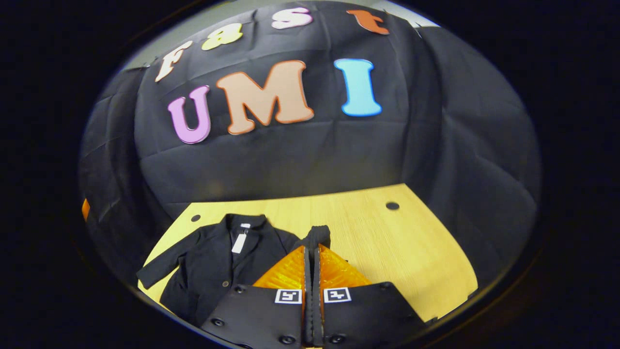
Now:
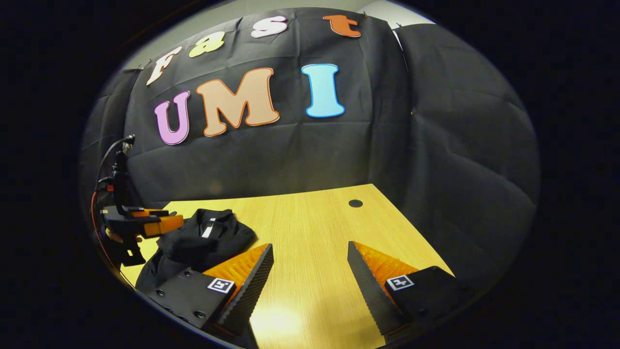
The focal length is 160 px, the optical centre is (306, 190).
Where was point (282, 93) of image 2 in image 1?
[314, 89]
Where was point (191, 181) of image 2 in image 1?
[214, 181]
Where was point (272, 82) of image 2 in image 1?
[304, 76]
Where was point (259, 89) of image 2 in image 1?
[290, 83]
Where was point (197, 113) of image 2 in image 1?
[220, 108]
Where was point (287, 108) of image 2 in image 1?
[320, 105]
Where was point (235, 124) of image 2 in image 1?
[264, 121]
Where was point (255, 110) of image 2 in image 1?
[286, 106]
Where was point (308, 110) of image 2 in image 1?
[344, 108]
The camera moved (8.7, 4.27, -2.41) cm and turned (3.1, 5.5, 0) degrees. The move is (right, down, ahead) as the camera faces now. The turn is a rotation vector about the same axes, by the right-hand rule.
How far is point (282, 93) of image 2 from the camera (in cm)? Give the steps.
Match in image 1: (314, 89)
Lens distortion: too large to triangulate
Depth: about 55.4 cm
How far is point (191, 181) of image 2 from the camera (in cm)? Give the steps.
Match in image 1: (214, 181)
Lens distortion: too large to triangulate
Depth: about 70.8 cm
